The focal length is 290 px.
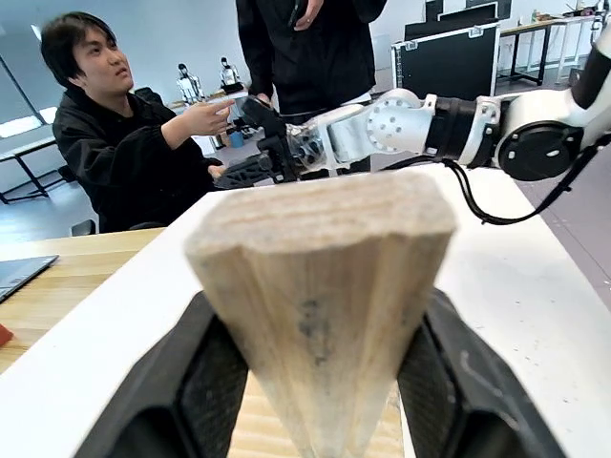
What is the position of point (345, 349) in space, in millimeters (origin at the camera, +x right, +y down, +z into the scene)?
(7, 23, 68)

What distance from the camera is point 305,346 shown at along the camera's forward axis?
0.068m

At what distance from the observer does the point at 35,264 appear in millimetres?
587

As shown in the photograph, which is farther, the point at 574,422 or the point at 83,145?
the point at 83,145

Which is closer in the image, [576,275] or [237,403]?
[237,403]

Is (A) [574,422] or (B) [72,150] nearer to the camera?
(A) [574,422]

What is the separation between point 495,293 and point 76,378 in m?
0.468

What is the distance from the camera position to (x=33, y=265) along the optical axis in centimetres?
58.5

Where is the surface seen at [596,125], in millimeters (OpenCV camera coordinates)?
(236, -106, 238)

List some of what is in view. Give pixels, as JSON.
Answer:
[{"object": "stool leg", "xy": [319, 286]}]

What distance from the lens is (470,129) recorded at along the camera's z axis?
0.288 meters

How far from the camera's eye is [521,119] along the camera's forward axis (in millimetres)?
263

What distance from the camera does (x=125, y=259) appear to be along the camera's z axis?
533 mm

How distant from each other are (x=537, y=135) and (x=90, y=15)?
3.833 feet

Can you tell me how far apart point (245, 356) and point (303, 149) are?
12.46 inches

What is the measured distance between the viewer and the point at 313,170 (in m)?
0.375

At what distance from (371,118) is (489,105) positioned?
0.370 feet

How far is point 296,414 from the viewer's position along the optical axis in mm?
90
